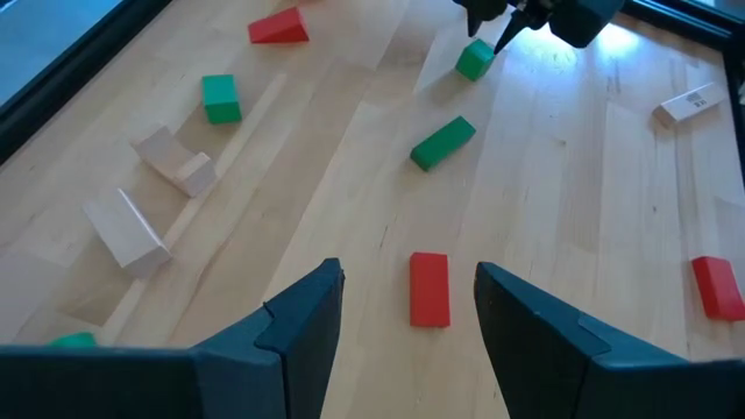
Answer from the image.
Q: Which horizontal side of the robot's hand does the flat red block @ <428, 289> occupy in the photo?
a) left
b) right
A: b)
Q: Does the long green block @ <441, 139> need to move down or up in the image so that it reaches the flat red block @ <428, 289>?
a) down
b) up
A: a)
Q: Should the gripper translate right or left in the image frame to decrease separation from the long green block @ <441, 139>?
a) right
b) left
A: a)
